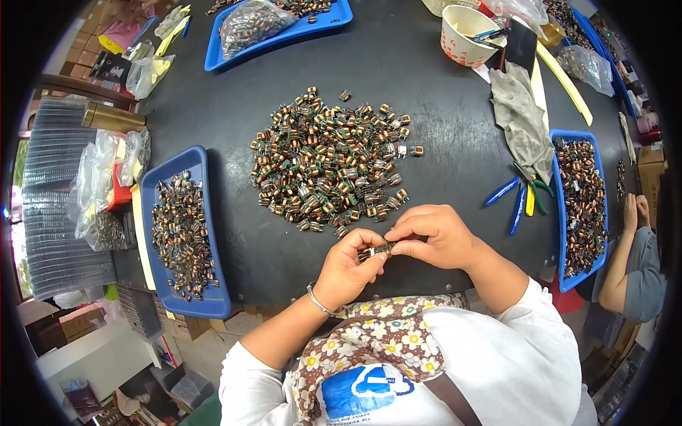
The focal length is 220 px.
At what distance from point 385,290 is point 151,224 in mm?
536

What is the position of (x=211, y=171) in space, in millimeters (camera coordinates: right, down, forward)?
(-250, -101, 363)

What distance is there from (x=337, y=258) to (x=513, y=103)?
1.290ft

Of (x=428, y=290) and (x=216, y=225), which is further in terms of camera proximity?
(x=216, y=225)

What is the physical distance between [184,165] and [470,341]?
549 mm

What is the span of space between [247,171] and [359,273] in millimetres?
257

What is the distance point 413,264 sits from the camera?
1.057ft

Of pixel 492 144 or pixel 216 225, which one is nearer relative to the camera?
pixel 492 144

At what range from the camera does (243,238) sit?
0.361m

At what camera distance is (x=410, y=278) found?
32.6cm

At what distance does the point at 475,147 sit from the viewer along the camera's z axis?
29.3 centimetres

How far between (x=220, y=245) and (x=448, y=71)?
21.11 inches

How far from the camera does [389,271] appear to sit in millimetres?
328

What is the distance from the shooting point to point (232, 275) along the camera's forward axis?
0.369 meters

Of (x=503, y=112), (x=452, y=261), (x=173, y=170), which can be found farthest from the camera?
(x=173, y=170)

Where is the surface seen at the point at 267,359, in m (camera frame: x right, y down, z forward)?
(-0.105, 0.199, 0.260)

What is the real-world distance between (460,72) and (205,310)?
0.682 m

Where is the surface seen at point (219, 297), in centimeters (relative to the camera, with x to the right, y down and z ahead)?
(-22.9, 14.1, 35.1)

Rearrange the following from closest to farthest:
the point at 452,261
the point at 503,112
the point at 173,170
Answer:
the point at 452,261 < the point at 503,112 < the point at 173,170

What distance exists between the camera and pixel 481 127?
288mm

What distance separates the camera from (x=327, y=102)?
320mm

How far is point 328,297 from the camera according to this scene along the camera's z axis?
0.856 ft

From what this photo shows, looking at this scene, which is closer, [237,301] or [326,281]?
[326,281]
